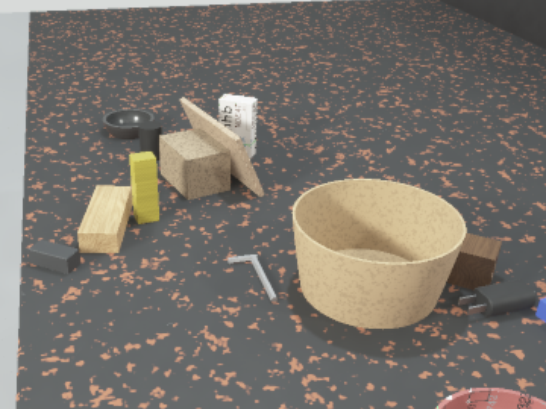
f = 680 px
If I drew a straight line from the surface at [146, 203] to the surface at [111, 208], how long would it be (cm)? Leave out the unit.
3.2

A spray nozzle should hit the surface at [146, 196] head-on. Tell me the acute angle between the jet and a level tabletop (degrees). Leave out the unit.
0

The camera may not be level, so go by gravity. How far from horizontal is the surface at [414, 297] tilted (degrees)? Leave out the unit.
80

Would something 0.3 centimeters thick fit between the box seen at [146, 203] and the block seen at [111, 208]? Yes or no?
Yes.

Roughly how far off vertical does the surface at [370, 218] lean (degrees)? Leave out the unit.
9

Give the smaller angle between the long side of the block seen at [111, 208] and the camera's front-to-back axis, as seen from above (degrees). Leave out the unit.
3

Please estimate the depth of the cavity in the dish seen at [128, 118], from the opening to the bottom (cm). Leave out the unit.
1.4

